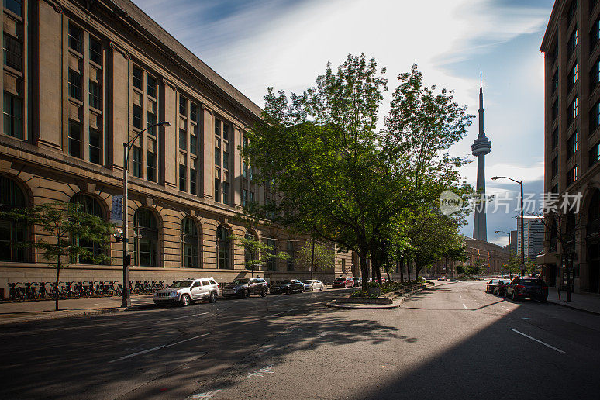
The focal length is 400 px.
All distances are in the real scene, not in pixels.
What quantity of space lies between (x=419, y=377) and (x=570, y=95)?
155ft

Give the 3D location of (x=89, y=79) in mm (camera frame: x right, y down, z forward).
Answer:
(-15804, -9055, 30172)

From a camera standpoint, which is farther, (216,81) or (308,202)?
(216,81)

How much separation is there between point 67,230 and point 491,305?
2360 cm

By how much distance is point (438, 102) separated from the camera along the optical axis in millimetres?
24366

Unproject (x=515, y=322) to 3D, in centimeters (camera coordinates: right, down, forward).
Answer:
(822, 468, 1516)

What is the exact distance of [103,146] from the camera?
30.5 meters

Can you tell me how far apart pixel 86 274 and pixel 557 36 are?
5662cm

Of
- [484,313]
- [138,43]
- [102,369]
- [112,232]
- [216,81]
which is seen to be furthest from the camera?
[216,81]

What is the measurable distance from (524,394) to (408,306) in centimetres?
1673

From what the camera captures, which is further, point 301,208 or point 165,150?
point 165,150

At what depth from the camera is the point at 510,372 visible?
24.6 feet

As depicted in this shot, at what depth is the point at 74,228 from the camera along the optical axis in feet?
66.4

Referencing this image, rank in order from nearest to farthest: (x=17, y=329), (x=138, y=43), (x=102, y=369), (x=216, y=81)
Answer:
(x=102, y=369) < (x=17, y=329) < (x=138, y=43) < (x=216, y=81)

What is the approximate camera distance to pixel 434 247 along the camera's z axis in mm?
46931

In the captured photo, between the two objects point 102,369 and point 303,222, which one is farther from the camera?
point 303,222

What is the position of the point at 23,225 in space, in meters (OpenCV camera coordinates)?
(-16.84, 1.58, 24.43)

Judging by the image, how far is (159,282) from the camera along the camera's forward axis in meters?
34.2

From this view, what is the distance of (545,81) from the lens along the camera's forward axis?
179ft

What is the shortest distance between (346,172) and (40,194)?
19089 mm

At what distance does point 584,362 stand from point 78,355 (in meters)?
11.1

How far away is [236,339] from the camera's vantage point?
11005 mm

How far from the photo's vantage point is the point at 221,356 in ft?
28.8
